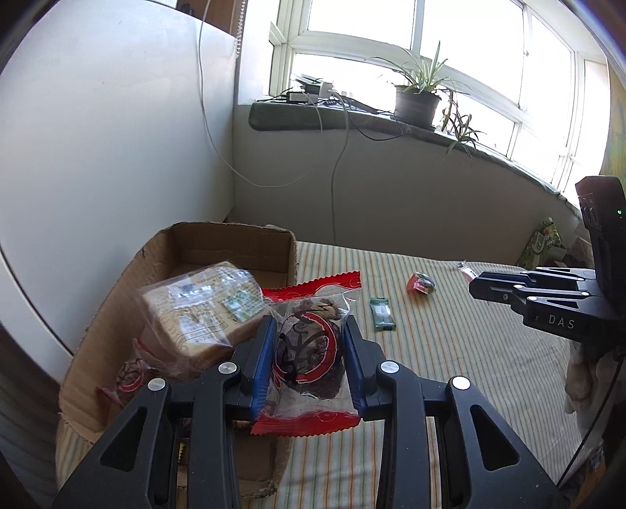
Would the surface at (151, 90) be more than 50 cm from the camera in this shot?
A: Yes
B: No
B
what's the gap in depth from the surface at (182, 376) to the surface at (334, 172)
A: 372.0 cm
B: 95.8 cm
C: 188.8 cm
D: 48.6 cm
D
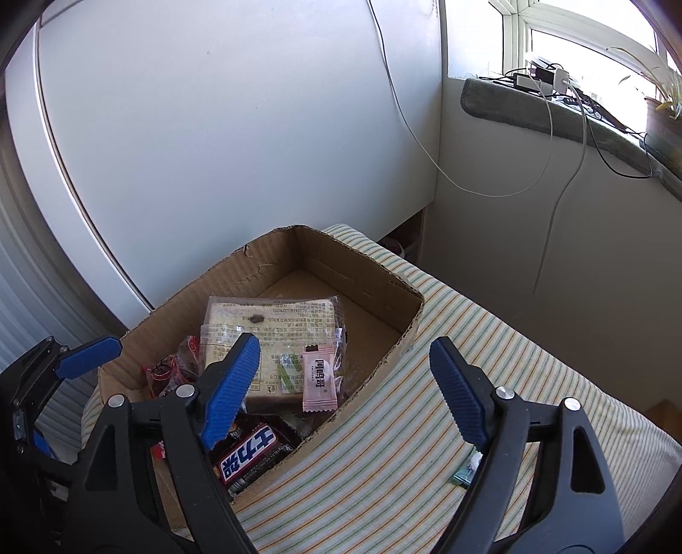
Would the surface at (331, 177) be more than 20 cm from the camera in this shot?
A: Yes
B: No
A
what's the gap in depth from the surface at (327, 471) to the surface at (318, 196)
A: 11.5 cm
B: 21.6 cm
B
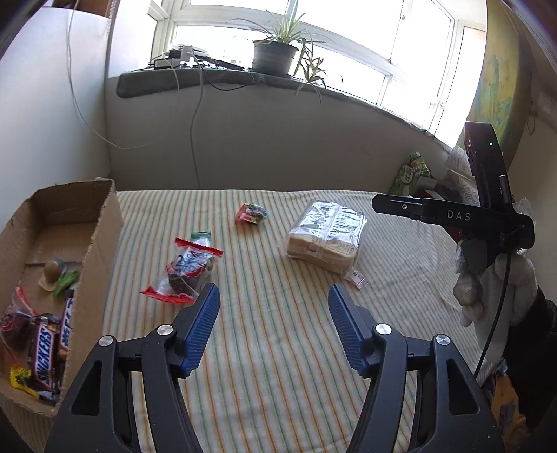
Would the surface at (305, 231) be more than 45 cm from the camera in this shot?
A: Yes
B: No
B
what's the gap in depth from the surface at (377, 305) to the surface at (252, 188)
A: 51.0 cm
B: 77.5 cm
A
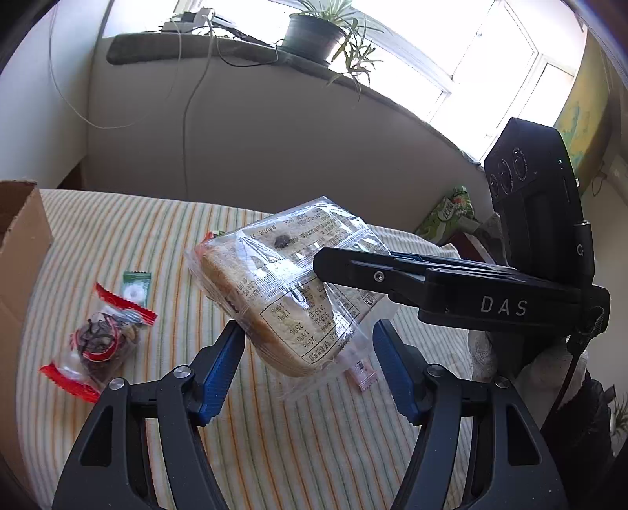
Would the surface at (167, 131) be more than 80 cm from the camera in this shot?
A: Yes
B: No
B
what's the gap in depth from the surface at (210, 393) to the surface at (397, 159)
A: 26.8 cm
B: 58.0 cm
B
